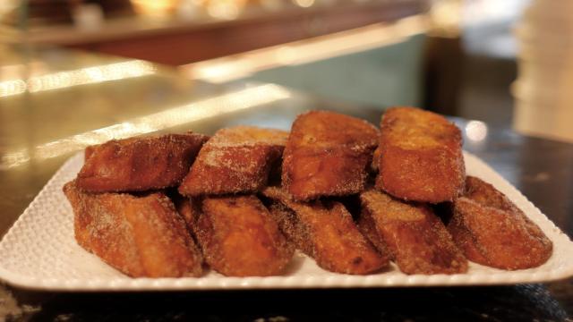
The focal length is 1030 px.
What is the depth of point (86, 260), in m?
0.564
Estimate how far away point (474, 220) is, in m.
0.577
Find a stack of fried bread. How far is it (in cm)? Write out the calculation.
Pixel: (300, 200)
Edges: (67, 197), (540, 229)
Size in the image = sqrt((540 - 67)^2 + (229 - 197)^2) = 474 px
True size ≈ 27.0 cm
Depth = focal length * true size / size in the image = 1030 * 27.0 / 474 = 58.7 cm
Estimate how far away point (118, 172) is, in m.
0.585
